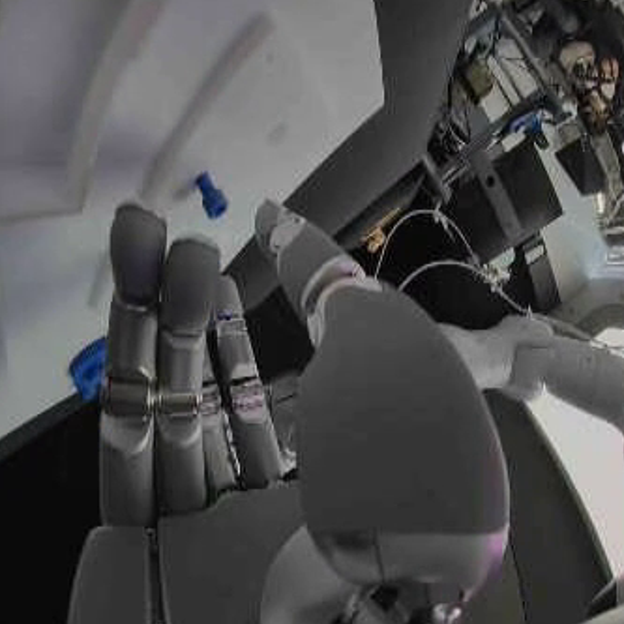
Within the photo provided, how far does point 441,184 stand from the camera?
965mm

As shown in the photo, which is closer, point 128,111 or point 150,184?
point 128,111

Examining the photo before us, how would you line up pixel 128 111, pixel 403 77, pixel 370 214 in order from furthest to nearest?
1. pixel 370 214
2. pixel 403 77
3. pixel 128 111

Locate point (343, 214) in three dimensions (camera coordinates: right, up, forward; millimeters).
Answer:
(70, 166, 526)

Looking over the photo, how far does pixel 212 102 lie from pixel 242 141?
36mm

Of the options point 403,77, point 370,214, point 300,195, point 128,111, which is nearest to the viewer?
point 128,111

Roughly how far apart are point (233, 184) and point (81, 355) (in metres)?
0.179

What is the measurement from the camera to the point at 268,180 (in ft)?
0.619

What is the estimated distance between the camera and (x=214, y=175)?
0.132 meters

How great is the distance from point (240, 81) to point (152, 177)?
55mm

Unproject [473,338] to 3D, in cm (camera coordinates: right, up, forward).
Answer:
(26.3, -2.9, 36.7)

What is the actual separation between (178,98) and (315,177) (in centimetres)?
19.6

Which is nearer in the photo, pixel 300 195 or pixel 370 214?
pixel 300 195

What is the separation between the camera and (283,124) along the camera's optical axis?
0.458ft

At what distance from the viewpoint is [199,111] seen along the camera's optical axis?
0.293 feet

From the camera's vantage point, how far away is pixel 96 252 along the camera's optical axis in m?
0.105

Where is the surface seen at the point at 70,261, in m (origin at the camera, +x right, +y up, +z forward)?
(-0.125, 0.025, 0.093)

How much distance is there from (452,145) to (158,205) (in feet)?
6.437

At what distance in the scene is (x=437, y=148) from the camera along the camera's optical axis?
1638 mm

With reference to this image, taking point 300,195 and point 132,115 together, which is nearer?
point 132,115

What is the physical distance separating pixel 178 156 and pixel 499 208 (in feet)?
4.076

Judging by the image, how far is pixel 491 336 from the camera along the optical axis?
1.221 feet

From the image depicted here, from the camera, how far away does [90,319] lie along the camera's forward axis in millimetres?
145
